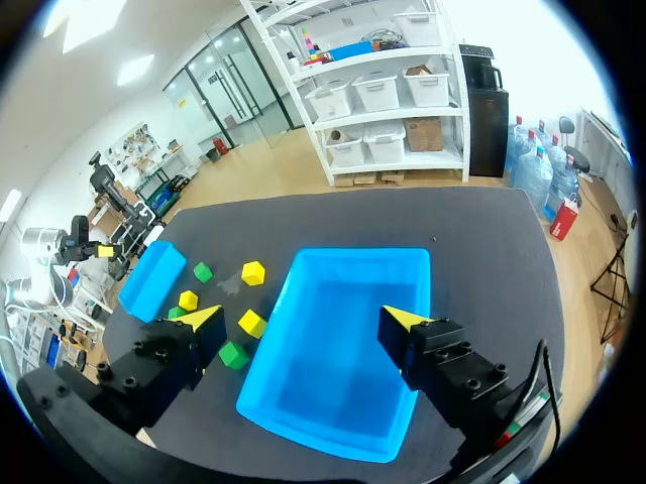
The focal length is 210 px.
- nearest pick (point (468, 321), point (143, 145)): point (468, 321)
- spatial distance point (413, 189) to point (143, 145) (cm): 490
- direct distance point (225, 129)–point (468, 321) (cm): 455
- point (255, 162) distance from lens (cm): 294
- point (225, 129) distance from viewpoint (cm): 367
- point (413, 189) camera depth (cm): 38
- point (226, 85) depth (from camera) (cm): 290
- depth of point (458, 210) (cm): 31
